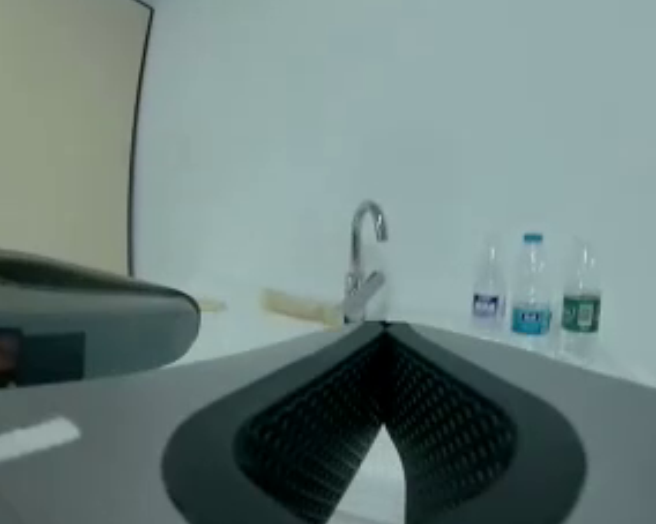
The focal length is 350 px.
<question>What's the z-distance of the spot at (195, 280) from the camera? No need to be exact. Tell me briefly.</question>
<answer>Estimated at 103 cm.</answer>
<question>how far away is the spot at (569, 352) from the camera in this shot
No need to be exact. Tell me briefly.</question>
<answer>Somewhere near 51 cm.</answer>
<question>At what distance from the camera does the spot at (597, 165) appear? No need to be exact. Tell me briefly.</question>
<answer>54 cm or so.</answer>
